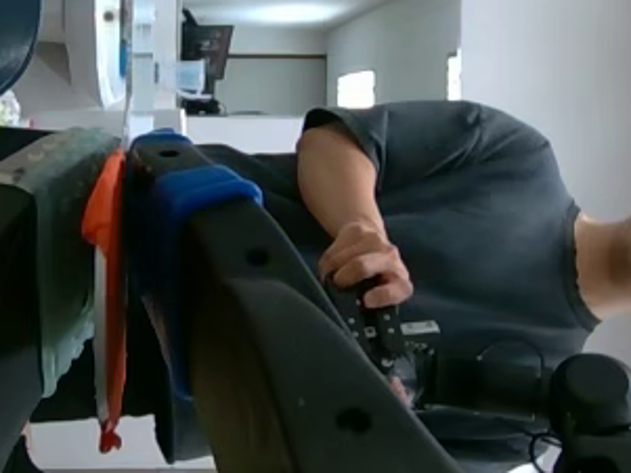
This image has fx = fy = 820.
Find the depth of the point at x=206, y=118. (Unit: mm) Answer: Approximately 2637 mm.
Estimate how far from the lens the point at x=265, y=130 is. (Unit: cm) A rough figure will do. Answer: Approximately 267 cm.
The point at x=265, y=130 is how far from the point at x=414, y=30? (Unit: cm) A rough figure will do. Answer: Approximately 68 cm.
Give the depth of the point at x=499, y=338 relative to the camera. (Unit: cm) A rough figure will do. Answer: Approximately 114 cm.
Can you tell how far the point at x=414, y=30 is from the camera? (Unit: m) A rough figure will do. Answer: Approximately 2.91 m.
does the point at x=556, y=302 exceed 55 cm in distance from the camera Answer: Yes.
